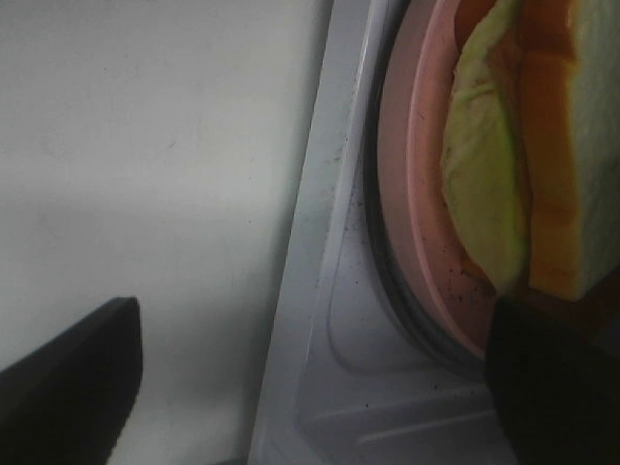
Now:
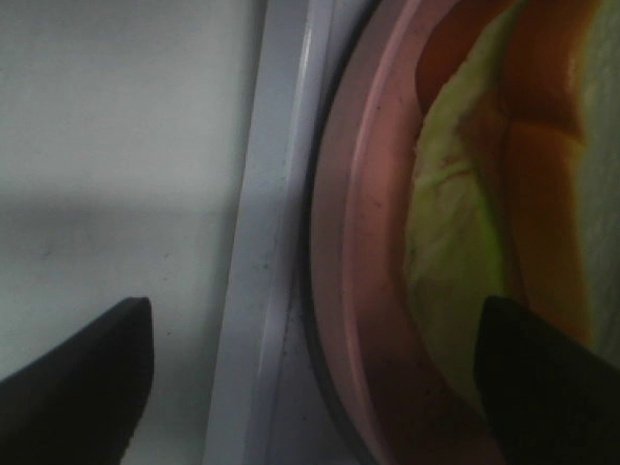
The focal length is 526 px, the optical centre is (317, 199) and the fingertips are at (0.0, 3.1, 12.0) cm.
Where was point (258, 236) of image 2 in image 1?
[330, 138]
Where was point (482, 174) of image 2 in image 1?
[502, 94]
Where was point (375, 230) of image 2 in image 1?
[420, 136]
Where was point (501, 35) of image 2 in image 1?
out of view
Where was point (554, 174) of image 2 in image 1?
[555, 89]
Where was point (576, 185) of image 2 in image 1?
[571, 96]
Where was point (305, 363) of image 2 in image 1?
[363, 233]
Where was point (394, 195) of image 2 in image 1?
[435, 111]
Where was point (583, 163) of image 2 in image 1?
[577, 80]
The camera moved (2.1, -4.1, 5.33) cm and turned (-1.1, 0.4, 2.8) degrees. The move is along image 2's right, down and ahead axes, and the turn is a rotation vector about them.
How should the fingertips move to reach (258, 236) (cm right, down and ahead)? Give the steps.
Match in image 1: (330, 138)
Lens distortion: small
Without the rotation = (330, 138) rotated by (1.1, -0.4, -2.8) degrees = (323, 127)
Disparity in y = 127 − 236 = -109 px
Pixels from centre = 127 − 199 = -72 px
Depth = (focal length × move down − pixels from centre × move ahead) / disparity = (526 × (-4.1) − (-72) × 5.33) / (-109) = (-2156.6 − (-383.76)) / (-109) = -1772.84 / (-109) = 16.3 cm
Right of the camera = (x − centre x) × depth / focal length = (258 − 317) × 16.3 / 526 = -1.8 cm
Down from the camera = (y − centre y) × depth / focal length = (236 − 199) × 16.3 / 526 = 1.1 cm
Offset = (right, down, depth) − fingertips = (-1.8, 1.1, 16.3) − (0.0, 3.1, 12.0) = (-1.8, -2.0, 4.3) cm
Between the fingers? no
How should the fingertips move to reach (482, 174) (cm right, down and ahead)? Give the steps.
Match in image 1: (502, 94)
Lens distortion: small
Without the rotation = (502, 94) rotated by (1.1, -0.4, -2.8) degrees = (493, 75)
Disparity in y = 75 − 174 = -99 px
Pixels from centre = 75 − 199 = -124 px
Depth = (focal length × move down − pixels from centre × move ahead) / disparity = (526 × (-4.1) − (-124) × 5.33) / (-99) = (-2156.6 − (-660.92)) / (-99) = -1495.68 / (-99) = 15.1 cm
Right of the camera = (x − centre x) × depth / focal length = (482 − 317) × 15.1 / 526 = 4.7 cm
Down from the camera = (y − centre y) × depth / focal length = (174 − 199) × 15.1 / 526 = -0.7 cm
Offset = (right, down, depth) − fingertips = (4.7, -0.7, 15.1) − (0.0, 3.1, 12.0) = (4.7, -3.8, 3.1) cm
Between the fingers? no
